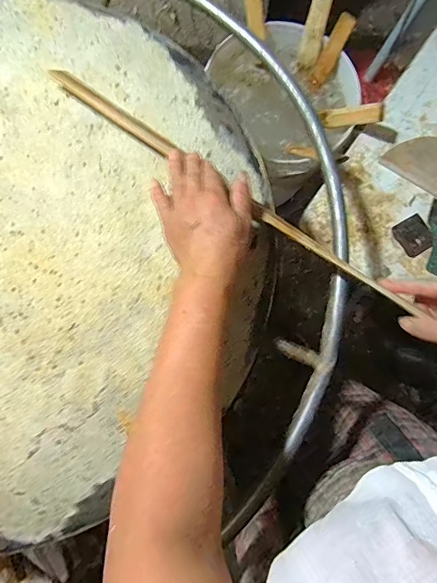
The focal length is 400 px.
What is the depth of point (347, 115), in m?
0.705
